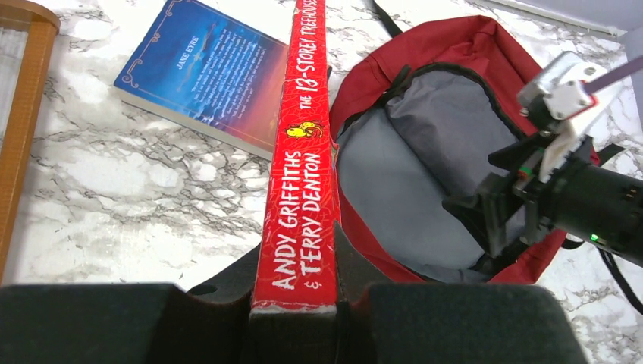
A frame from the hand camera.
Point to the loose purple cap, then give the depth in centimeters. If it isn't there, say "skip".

skip

